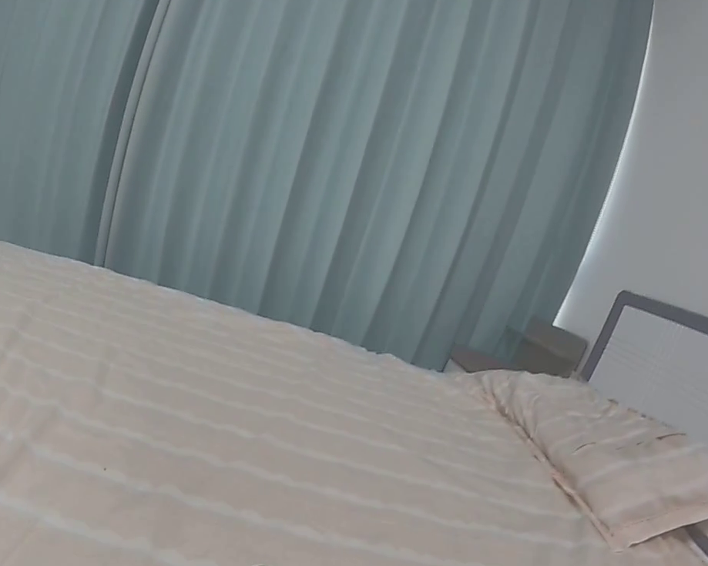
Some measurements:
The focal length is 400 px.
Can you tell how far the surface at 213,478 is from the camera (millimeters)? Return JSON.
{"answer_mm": 361}
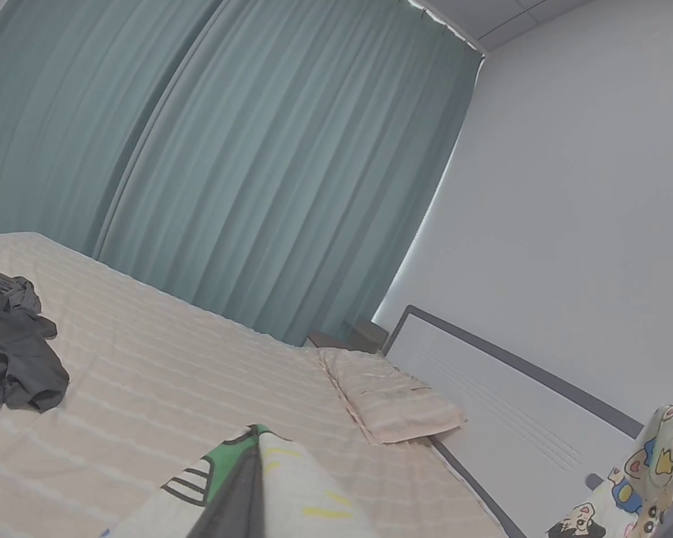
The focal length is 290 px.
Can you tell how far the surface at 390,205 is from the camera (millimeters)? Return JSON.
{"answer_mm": 1863}
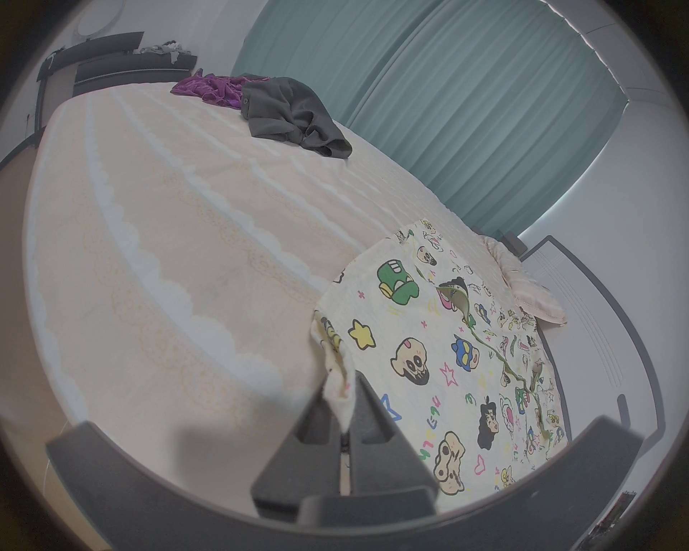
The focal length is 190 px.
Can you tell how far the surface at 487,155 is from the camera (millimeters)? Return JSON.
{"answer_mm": 1030}
